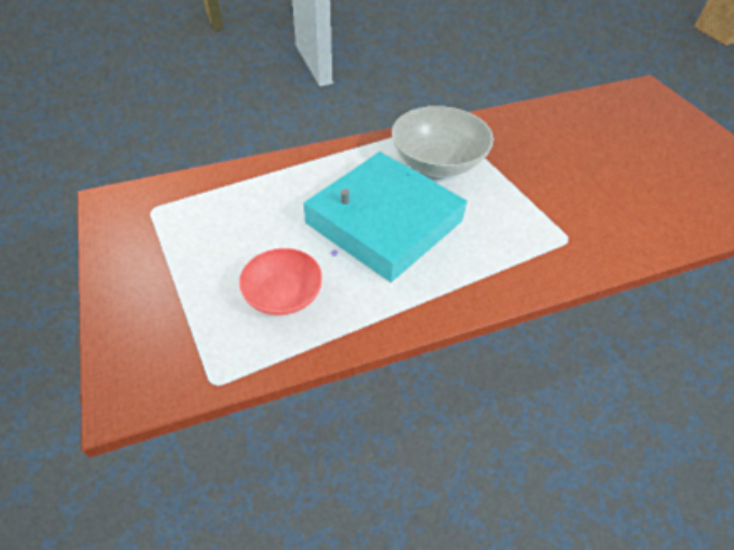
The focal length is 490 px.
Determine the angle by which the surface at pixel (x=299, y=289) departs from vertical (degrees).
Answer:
approximately 87 deg
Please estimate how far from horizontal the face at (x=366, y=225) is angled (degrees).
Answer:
approximately 0 deg
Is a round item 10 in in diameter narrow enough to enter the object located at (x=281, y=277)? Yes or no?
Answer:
no
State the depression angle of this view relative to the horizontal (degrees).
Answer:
approximately 50 deg
